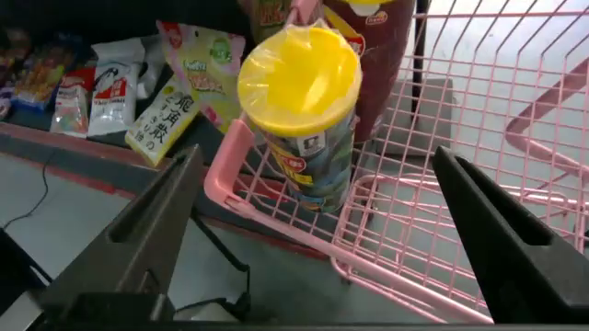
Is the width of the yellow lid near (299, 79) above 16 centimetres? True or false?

false

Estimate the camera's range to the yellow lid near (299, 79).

15.7 centimetres

